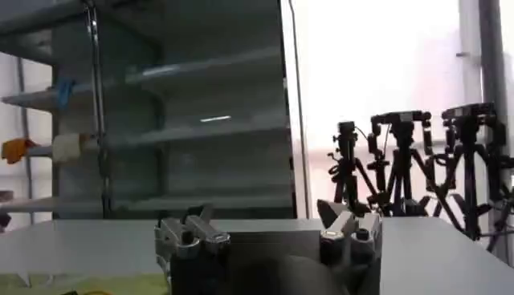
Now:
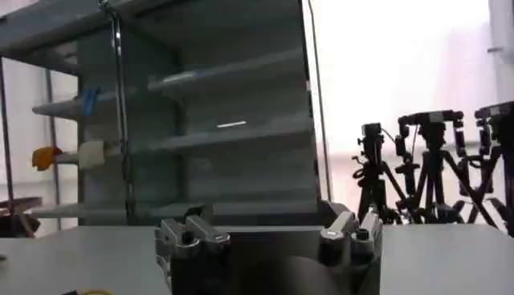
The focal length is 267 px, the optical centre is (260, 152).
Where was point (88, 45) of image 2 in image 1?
[63, 34]
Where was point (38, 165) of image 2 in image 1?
[9, 158]
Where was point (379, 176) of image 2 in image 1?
[352, 172]
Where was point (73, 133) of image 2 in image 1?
[47, 125]
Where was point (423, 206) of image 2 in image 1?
[392, 201]
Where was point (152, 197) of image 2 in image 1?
[130, 191]
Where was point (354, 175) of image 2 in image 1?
[330, 172]
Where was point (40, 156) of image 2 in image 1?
[10, 149]
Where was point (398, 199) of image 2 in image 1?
[369, 194]
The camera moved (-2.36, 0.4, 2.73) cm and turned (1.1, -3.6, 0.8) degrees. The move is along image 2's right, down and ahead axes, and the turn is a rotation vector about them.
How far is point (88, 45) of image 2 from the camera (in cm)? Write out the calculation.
In image 1: (63, 34)
Lens distortion: small
Corrected for the turn = (63, 34) rotated by (-1.1, 3.6, -0.8) degrees = (88, 47)
Disparity in y = 47 - 45 = 2 px, too small to triangulate
Depth ≈ 167.4 cm
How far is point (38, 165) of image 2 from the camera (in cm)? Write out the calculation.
In image 1: (9, 158)
Lens distortion: small
Corrected for the turn = (9, 158) rotated by (-1.1, 3.6, -0.8) degrees = (39, 166)
Disparity in x = 39 - 38 = 1 px, too small to triangulate
Depth ≈ 168.0 cm
